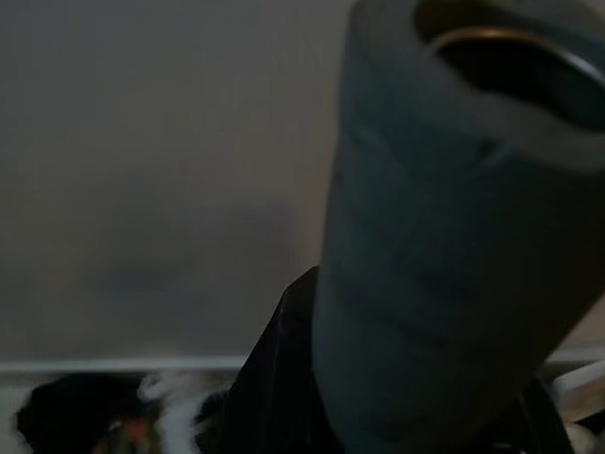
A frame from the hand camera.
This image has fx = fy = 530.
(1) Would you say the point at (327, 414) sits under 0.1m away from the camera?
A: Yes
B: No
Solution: A
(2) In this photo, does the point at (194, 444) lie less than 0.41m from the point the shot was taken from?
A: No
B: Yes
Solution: A
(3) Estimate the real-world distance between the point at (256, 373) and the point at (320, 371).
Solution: 0.013m
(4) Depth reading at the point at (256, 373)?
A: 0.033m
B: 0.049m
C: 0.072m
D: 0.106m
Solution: C
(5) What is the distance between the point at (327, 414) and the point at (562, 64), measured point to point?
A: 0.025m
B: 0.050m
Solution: B
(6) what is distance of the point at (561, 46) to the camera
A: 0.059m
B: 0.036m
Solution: A
